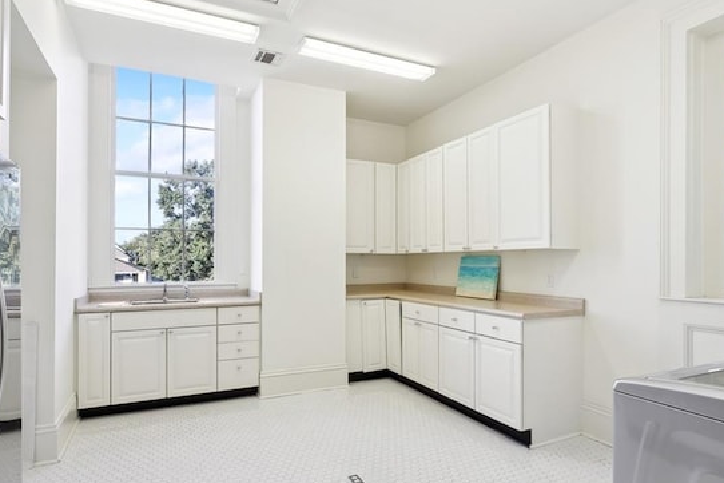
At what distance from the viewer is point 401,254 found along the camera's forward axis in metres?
5.28

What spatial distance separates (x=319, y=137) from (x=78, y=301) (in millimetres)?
2554

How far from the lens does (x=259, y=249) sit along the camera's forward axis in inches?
154

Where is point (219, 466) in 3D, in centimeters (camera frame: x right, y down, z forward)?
(-88, 138, 250)

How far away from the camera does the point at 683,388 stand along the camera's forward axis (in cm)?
74

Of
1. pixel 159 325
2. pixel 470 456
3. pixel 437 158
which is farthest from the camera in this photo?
pixel 437 158

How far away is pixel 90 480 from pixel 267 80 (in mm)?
3357

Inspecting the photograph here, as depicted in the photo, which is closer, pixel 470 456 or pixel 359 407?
pixel 470 456

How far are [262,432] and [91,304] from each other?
194 centimetres

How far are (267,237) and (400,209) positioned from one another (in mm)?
1665

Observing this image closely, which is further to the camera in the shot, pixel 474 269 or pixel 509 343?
pixel 474 269

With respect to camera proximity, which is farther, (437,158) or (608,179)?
(437,158)

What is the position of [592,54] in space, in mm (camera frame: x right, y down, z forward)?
(1697, -1375, 3114)

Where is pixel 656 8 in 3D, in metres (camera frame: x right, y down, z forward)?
(1.88, -1.48, 2.72)

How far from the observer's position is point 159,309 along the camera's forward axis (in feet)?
11.5

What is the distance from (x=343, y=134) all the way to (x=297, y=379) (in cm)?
245

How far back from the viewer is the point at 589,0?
9.26 ft

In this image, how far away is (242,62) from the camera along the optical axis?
3584 mm

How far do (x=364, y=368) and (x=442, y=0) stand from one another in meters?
3.32

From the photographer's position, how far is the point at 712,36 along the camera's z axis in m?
2.60

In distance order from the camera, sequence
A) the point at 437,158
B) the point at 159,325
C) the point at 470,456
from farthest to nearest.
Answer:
the point at 437,158 → the point at 159,325 → the point at 470,456

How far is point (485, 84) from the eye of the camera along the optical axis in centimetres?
411

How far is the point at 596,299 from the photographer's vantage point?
301cm
